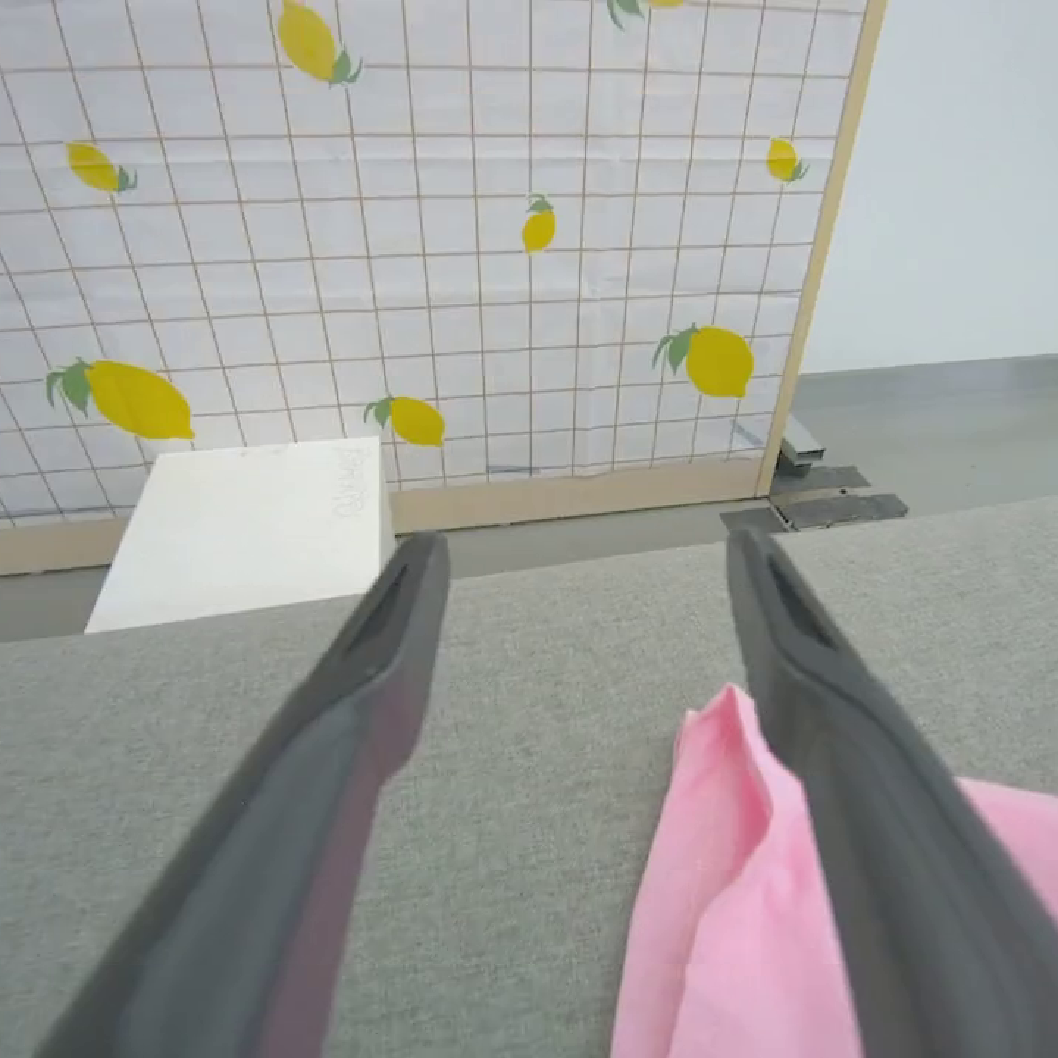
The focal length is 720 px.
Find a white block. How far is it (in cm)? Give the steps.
Position in the image: (254, 534)
Opposite edges: (120, 544), (388, 505)
Size in the image = √((388 - 120)² + (544 - 505)²) = 271 px
Physical size ≈ 22.8 cm
Depth = focal length × physical size / size in the image = 720 × 22.8 / 271 = 60.6 cm
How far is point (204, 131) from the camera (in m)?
0.552
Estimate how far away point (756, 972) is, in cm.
15.8
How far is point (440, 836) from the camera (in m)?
0.195
